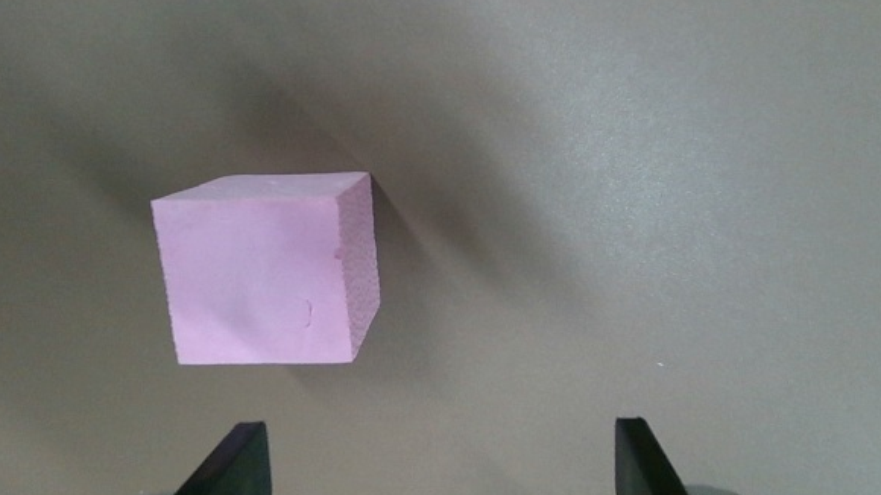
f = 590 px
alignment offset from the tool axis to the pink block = Left: 6.1 cm, up: 4.1 cm
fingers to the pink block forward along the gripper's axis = 3.9 cm
